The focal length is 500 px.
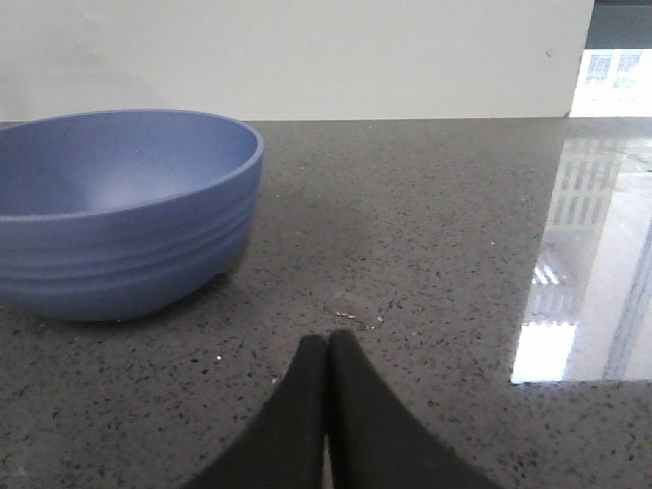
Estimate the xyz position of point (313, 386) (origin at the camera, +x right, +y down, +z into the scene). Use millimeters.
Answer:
(-3, 27, 88)

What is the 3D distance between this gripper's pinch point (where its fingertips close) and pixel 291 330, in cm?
11.7

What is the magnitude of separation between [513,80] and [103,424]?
531 millimetres

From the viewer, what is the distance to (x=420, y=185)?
39.1 cm

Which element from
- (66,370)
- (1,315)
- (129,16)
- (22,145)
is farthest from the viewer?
(129,16)

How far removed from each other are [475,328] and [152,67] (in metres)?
0.451

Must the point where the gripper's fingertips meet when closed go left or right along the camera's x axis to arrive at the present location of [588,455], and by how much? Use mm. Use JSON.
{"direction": "right", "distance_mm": 89}

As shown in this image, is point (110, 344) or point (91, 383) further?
point (110, 344)

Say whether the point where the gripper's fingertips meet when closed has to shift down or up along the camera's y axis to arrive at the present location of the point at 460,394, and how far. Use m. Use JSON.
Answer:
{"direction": "down", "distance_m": 0.032}

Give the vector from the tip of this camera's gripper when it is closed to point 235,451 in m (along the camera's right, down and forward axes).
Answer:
(-0.014, -0.002, -0.048)

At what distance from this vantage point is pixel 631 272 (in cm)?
28.0

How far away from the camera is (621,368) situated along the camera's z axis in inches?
8.33

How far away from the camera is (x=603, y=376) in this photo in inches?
8.16

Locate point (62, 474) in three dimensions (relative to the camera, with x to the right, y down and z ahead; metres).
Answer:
(-0.088, 0.079, 0.166)

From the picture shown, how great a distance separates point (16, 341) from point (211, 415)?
4.10 inches

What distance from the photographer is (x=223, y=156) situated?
28.8 cm

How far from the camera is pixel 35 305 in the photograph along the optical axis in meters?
0.203

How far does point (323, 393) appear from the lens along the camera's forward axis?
0.087m

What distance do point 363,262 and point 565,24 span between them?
416 mm

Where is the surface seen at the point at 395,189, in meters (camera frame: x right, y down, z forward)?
(0.050, -0.034, 0.382)

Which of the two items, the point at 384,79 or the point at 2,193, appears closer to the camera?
the point at 2,193

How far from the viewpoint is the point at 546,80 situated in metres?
0.562

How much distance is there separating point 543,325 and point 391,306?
0.234ft

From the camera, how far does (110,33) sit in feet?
1.689

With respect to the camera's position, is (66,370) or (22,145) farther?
(22,145)

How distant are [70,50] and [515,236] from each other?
0.476 meters

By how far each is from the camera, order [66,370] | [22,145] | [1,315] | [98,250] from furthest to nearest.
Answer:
[22,145], [1,315], [66,370], [98,250]
